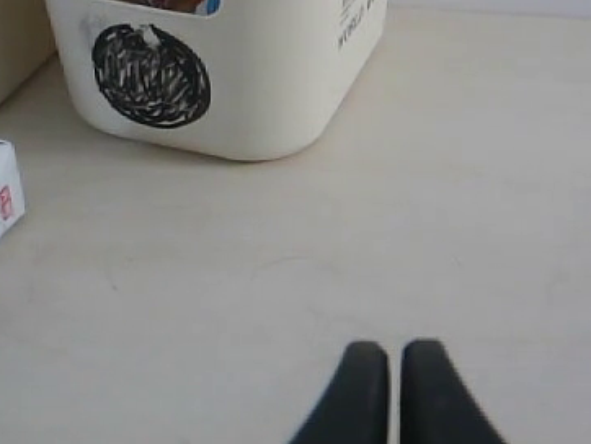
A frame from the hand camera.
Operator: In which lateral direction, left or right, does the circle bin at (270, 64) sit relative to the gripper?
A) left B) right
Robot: A)
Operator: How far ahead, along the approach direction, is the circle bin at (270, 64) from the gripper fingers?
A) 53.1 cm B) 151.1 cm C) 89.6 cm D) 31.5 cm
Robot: D)
